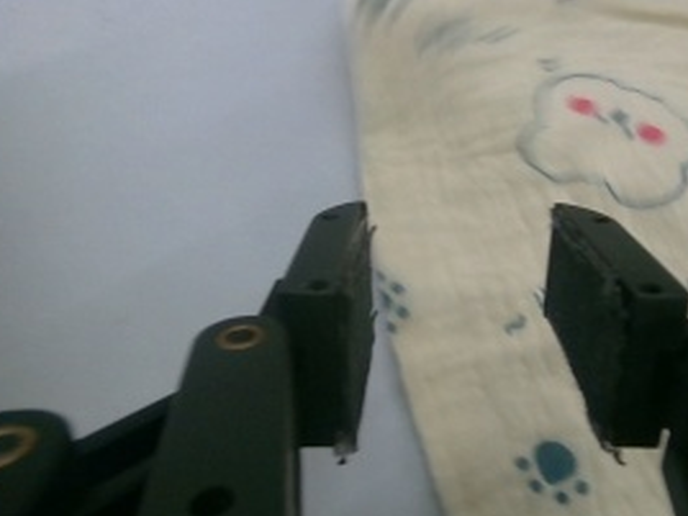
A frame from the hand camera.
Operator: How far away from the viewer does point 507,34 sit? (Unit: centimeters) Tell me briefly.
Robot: About 19.4 cm from the camera.
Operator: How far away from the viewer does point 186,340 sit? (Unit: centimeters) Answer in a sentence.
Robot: I'd say 15.6 cm.
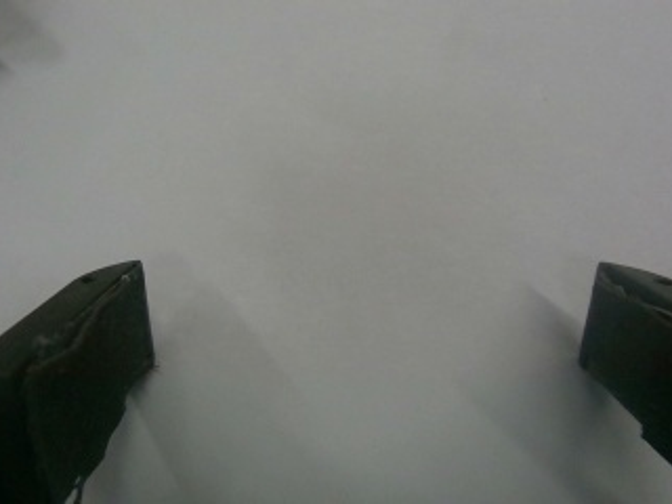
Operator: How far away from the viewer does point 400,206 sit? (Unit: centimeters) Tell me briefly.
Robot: About 12.8 cm from the camera.
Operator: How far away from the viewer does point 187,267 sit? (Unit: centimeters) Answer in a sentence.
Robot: I'd say 11.8 cm.
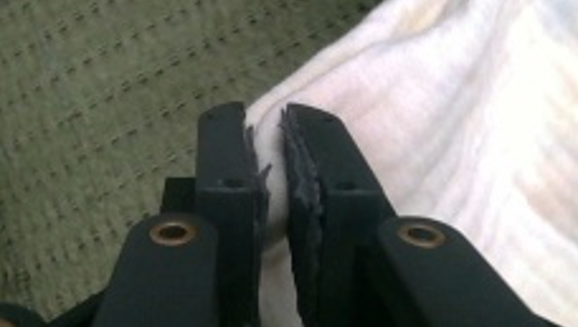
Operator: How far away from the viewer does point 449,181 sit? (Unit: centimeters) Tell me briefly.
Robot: About 15.9 cm from the camera.
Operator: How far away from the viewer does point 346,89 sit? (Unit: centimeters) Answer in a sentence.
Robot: I'd say 14.8 cm.
